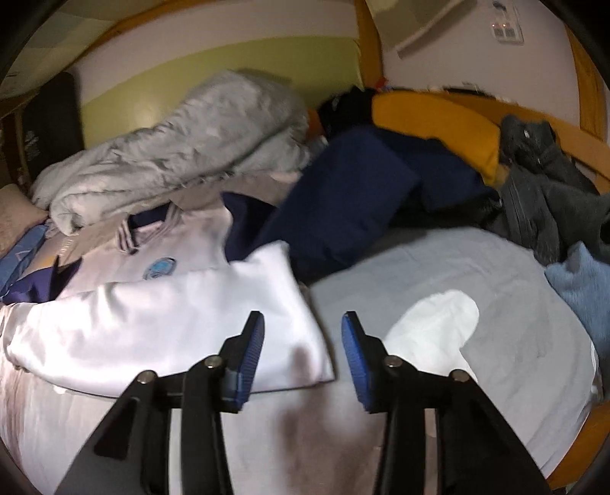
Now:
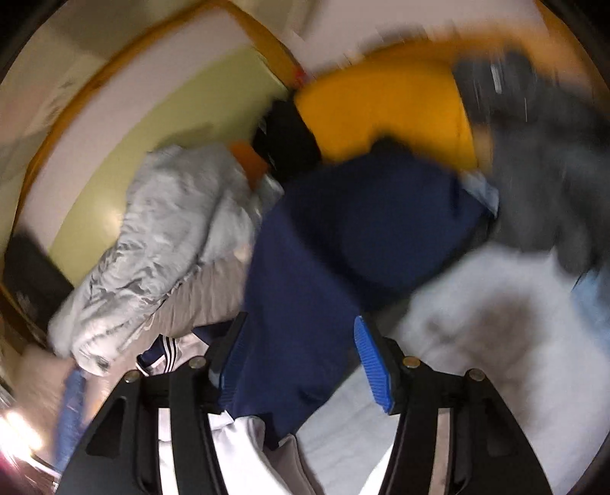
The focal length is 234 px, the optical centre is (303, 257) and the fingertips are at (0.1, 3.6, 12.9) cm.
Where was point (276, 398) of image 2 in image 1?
[303, 248]
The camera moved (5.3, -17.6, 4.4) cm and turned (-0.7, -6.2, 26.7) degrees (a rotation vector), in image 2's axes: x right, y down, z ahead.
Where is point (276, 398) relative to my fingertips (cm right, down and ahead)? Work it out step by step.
In image 1: (303, 248)
Lens distortion: too large to triangulate
Depth: about 22.3 cm
Right of the camera: about -3.0 cm
Down from the camera: about 15.6 cm
From the fingertips = (right, down, depth) - fingertips = (-3.0, 15.6, 22.3) - (0.1, 3.6, 12.9) = (-3.1, 12.0, 9.4) cm
Between the fingers? no
